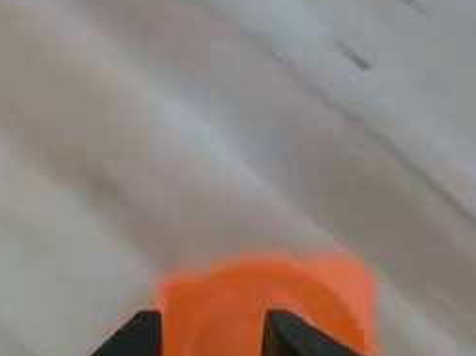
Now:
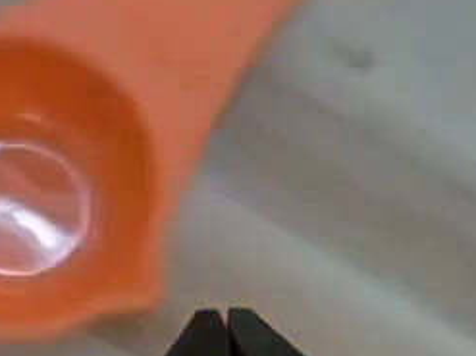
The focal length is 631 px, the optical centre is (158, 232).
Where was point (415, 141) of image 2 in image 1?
[393, 131]
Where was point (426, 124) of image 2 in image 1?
[406, 119]
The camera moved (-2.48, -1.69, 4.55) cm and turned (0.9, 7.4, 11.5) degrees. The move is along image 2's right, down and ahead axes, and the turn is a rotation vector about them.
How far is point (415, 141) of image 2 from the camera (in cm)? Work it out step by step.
In image 1: (393, 131)
Lens distortion: small
With the camera's turn undone = (393, 131) rotated by (-0.9, -7.4, -11.5) degrees = (281, 109)
Disparity in x = 281 - 415 = -134 px
Pixels from centre = 281 - 158 = 123 px
Depth = (focal length * move right - pixels from centre * move ahead) / disparity = (631 * (-2.48) - 123 * 4.55) / (-134) = (-1564.88 - 559.65) / (-134) = -2124.53 / (-134) = 15.9 cm
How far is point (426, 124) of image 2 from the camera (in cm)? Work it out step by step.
In image 1: (406, 119)
Lens distortion: small
With the camera's turn undone = (406, 119) rotated by (-0.9, -7.4, -11.5) degrees = (291, 96)
Disparity in x = 291 - 426 = -135 px
Pixels from centre = 291 - 158 = 133 px
Depth = (focal length * move right - pixels from centre * move ahead) / disparity = (631 * (-2.48) - 133 * 4.55) / (-135) = (-1564.88 - 605.15) / (-135) = -2170.03 / (-135) = 16.1 cm
